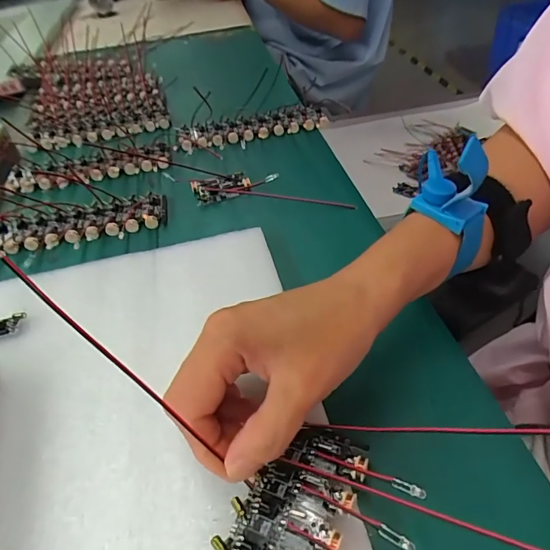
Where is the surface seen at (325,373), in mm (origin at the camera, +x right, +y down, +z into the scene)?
(20, 39, 173)

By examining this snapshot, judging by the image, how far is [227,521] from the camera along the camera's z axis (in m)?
0.181

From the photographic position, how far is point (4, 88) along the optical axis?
62.4 centimetres

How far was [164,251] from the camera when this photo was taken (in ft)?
1.042

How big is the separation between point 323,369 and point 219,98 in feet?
2.855

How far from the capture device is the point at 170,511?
188mm

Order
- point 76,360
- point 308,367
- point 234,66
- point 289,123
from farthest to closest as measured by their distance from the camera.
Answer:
point 234,66
point 289,123
point 76,360
point 308,367

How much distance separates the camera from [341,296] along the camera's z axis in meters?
0.187

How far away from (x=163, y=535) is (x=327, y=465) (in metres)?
0.074

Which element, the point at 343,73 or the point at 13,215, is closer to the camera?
the point at 13,215

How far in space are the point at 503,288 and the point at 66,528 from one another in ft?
0.838

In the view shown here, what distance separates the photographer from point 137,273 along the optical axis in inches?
11.96

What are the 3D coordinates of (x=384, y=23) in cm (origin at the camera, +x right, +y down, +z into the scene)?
(23.2, -53.2, 92.9)

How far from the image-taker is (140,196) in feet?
1.258

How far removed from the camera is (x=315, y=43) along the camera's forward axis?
1000 mm

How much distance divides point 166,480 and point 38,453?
69 millimetres

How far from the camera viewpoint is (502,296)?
0.260 meters

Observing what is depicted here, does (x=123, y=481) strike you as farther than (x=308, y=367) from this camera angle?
Yes

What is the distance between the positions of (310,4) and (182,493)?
895 millimetres

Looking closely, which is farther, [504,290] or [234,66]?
[234,66]

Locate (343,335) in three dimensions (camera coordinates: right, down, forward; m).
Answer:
(0.028, 0.025, 0.178)

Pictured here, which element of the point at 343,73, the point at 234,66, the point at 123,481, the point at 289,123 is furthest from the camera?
the point at 343,73

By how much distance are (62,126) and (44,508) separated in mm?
451
